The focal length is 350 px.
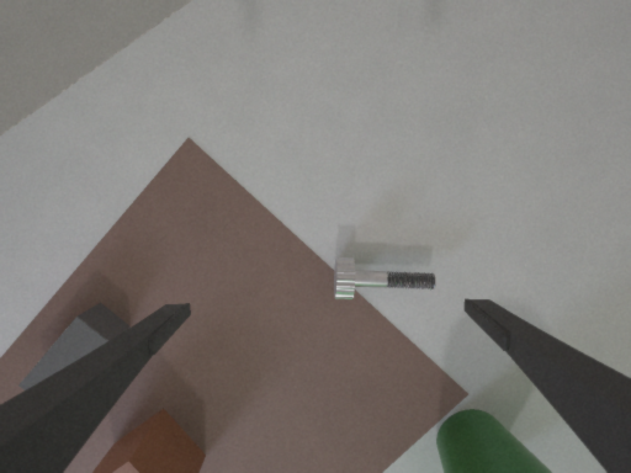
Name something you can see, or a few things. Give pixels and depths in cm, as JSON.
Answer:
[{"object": "block", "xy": [77, 343], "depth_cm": 23.5}, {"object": "bolt", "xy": [375, 278], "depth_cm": 23.6}]

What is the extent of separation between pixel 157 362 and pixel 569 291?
1.036ft

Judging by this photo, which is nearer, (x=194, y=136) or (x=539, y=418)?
(x=194, y=136)

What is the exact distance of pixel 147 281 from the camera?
256 mm

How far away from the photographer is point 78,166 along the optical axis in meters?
0.243

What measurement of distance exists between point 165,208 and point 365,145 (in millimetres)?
148

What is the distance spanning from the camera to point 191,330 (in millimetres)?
263

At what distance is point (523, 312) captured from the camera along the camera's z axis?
0.858 ft

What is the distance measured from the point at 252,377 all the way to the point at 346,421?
0.083 metres

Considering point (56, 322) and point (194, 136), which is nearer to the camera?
point (194, 136)

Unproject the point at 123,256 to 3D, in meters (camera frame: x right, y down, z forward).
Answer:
(-0.139, 0.015, 0.253)

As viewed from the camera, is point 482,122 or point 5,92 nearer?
point 482,122

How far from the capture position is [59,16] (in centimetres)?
91.9

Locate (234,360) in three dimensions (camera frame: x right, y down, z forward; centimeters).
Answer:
(-6.2, 9.5, 26.7)

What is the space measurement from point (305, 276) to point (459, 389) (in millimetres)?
150

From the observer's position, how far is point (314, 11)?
227mm

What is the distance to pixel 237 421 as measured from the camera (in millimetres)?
275

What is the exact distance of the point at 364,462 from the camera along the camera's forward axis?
0.923 feet
